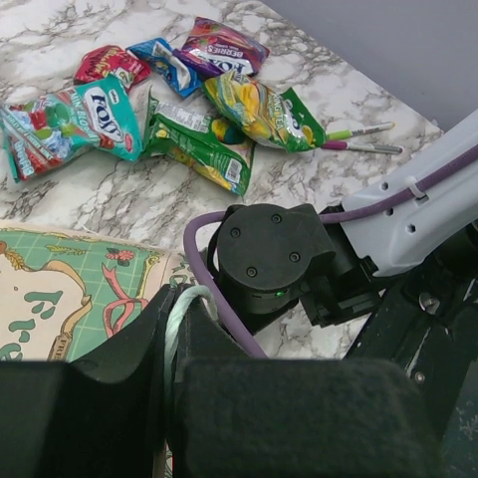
From the camera's view, which way should the red packet at pixel <109, 59> be slid if it is meant to get closer to the green snack packet at pixel <197, 139> sideways: left or right?
A: left
B: right
-> B
To set a block down between the red packet at pixel <109, 59> and the green snack packet at pixel <197, 139> in the image, which side of the red packet at pixel <109, 59> should it go on, left or right?
A: right
B: left
-> A
Which of the red packet at pixel <109, 59> or the green snack packet at pixel <197, 139> leaves more empty space between itself and the top of the image?
A: the green snack packet
B: the red packet
-> A
